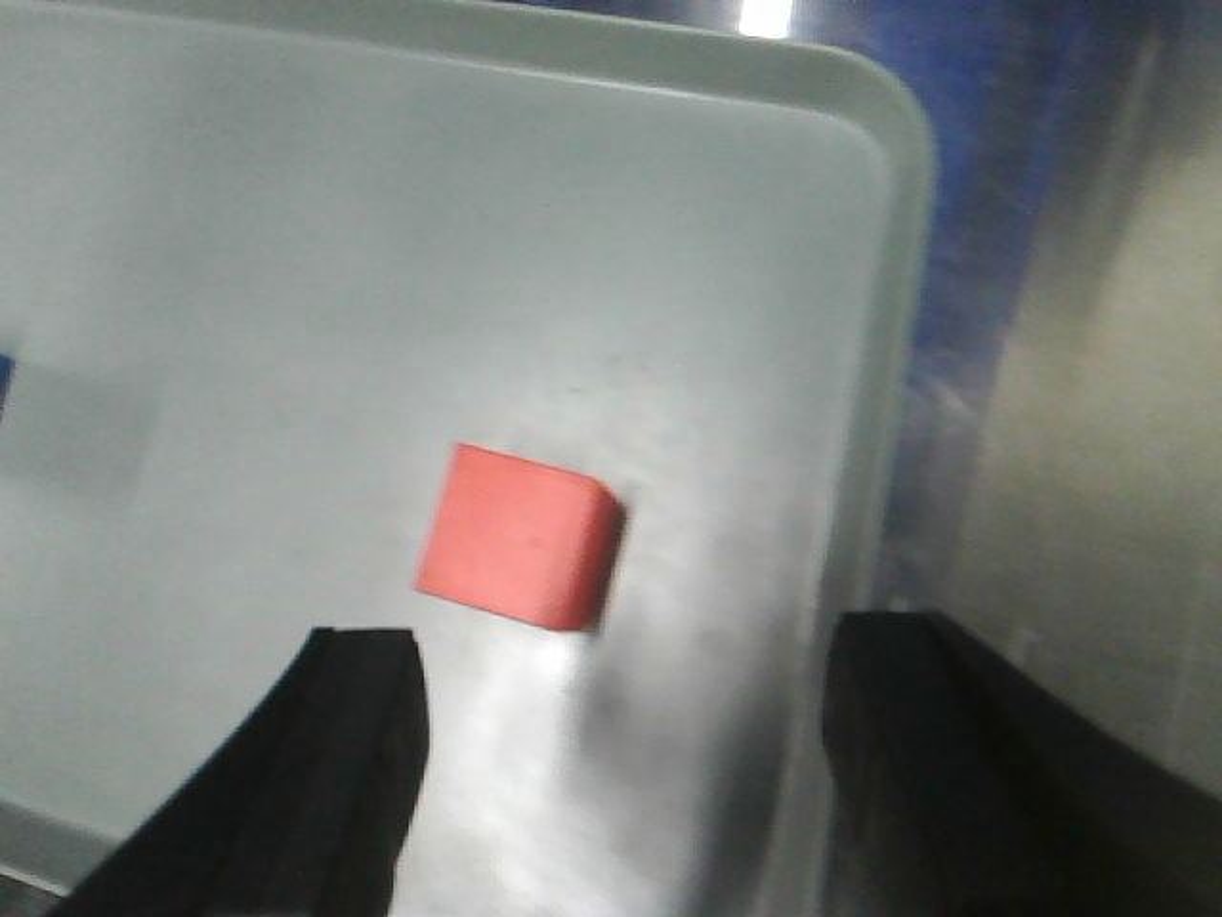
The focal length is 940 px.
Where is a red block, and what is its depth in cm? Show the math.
Pixel: (524, 539)
Edges: (502, 615), (545, 466)
Apparent size = √((545 − 502)² + (615 − 466)²) = 155 px
True size ≈ 3.4 cm
Depth = focal length × true size ÷ apparent size = 940 × 3.4 ÷ 155 = 20.6 cm
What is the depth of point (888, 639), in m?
0.107
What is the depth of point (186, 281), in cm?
28.4
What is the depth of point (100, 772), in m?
0.256
